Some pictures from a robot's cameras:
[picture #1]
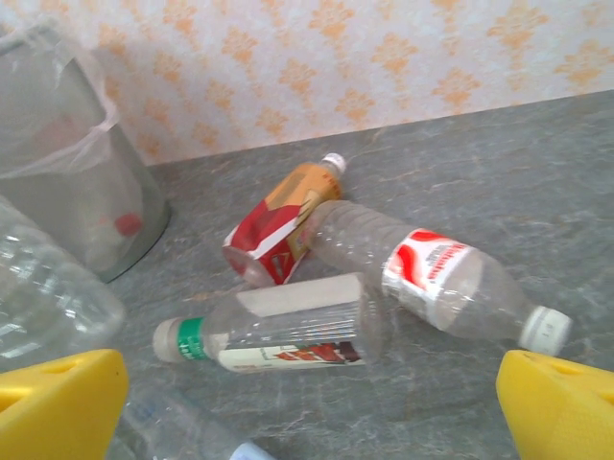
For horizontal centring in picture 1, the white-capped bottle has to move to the left.
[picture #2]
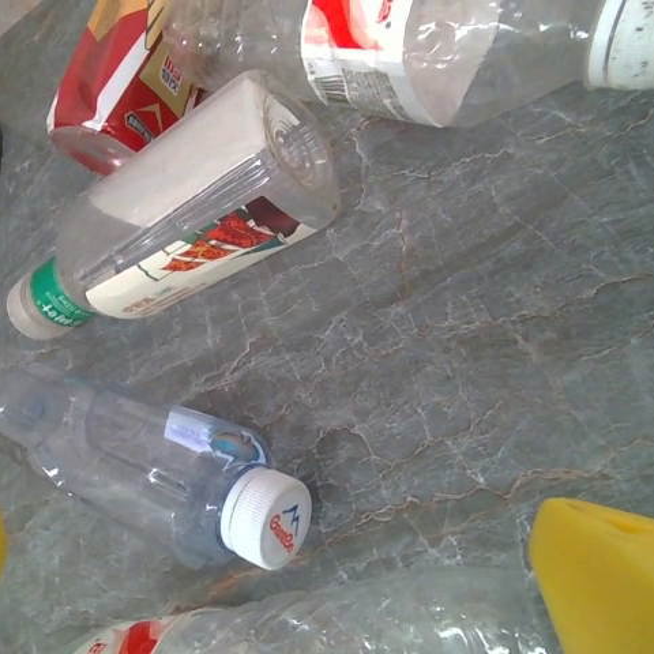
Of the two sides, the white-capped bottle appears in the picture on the left.
